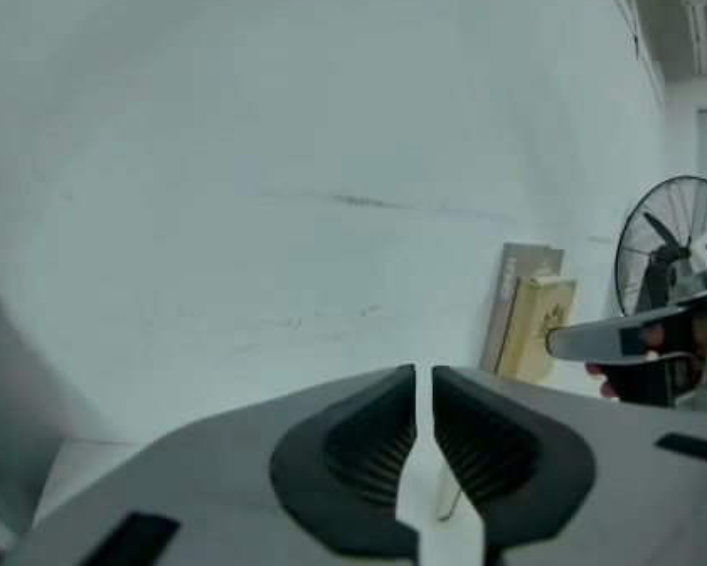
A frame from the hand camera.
Query: the depth at pixel (x=214, y=363)? Use centimeters. Round it. Just the number.
Result: 28
Query: If you measured from the camera, would pixel (x=229, y=250) or pixel (x=547, y=68) be closer?
Result: pixel (x=229, y=250)
Query: Looking at this photo, what's the depth of pixel (x=519, y=211)? Use centimeters. Round it. Just the number.
Result: 37
Query: Work out which of pixel (x=399, y=341) and pixel (x=547, y=233) is closer to the camera.
Result: pixel (x=399, y=341)
Query: Depth estimate for pixel (x=204, y=120), please. Use centimeters. Round it. Just the number.
Result: 20
Query: Please determine how far apart pixel (x=399, y=341) and pixel (x=204, y=120) are. Use centimeters. Round it. Just the number.
Result: 34
